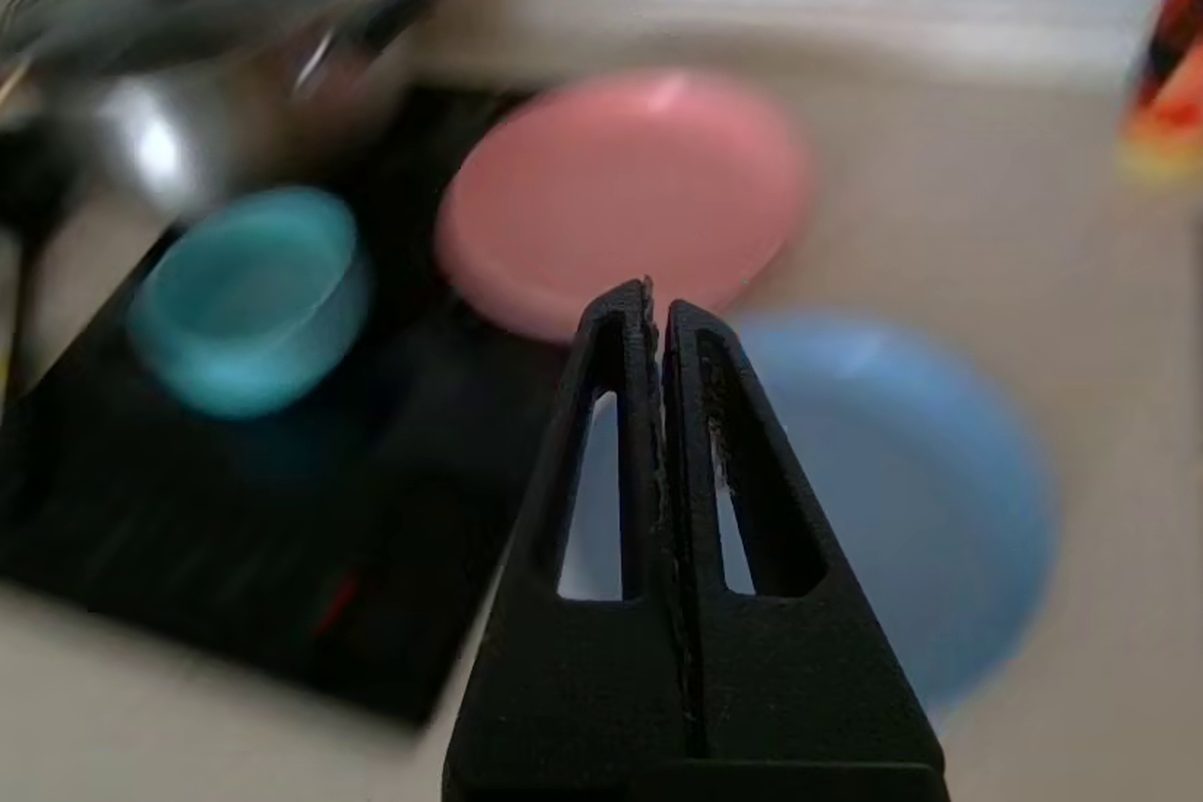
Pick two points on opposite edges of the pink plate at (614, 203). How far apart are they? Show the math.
True span: about 20.6 cm
Endpoints: (437, 231), (809, 174)
Span in the image = sqrt((809 - 437)^2 + (231 - 174)^2) = 376 px
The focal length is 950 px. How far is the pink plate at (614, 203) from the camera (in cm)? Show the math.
Distance = focal length * true span / span in the image = 950 * 20.6 / 376 = 52.0 cm
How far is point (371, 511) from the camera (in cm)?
45.0
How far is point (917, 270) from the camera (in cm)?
47.1
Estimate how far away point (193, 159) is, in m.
0.541
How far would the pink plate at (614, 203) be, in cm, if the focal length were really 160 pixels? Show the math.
Distance = focal length * true span / span in the image = 160 * 20.6 / 376 = 8.8 cm
